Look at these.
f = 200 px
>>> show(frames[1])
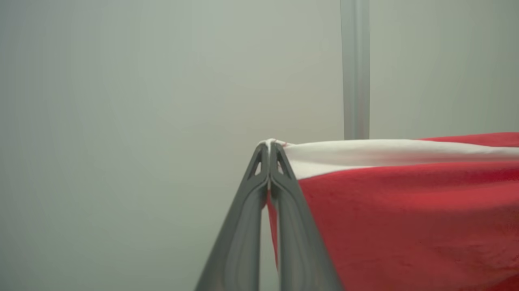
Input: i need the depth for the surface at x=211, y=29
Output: 37.9 cm
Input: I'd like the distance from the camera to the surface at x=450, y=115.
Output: 51.0 cm
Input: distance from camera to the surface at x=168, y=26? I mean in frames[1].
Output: 36.3 cm
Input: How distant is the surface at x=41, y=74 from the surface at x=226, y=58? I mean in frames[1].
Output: 34.0 cm
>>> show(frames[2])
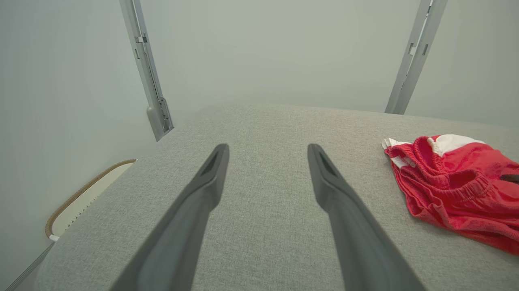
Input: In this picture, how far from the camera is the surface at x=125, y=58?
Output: 64.9 cm
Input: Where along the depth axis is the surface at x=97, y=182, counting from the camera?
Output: 58.2 cm
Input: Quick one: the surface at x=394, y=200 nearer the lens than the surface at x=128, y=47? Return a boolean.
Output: true
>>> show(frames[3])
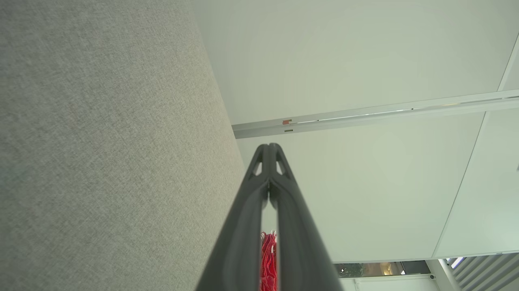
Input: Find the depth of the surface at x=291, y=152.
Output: 83.0 cm
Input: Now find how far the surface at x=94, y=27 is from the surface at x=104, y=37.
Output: 1.0 cm
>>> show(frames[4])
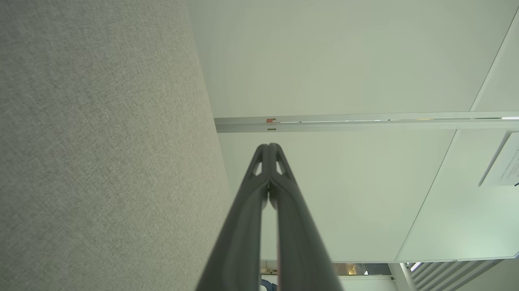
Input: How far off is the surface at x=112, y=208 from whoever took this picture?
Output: 17.6 cm
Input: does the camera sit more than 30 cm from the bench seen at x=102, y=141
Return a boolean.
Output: false
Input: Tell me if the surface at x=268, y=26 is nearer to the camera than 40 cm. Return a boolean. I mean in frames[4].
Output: false
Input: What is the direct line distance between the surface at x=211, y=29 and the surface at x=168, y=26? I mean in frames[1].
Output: 8.1 cm
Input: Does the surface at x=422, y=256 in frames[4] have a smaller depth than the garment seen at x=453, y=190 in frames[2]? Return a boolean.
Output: false
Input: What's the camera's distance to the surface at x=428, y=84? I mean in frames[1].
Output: 47.4 cm
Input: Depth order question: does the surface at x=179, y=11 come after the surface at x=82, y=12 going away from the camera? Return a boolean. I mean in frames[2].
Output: true
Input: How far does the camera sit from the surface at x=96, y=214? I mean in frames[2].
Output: 24.5 cm
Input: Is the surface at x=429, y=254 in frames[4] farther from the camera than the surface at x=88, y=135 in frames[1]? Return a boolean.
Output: true
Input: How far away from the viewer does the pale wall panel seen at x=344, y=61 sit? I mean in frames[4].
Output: 62.0 cm
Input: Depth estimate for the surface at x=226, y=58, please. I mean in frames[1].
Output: 39.0 cm
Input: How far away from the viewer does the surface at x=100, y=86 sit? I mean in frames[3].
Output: 16.0 cm
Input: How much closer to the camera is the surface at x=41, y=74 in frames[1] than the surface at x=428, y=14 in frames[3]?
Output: 18.3 cm
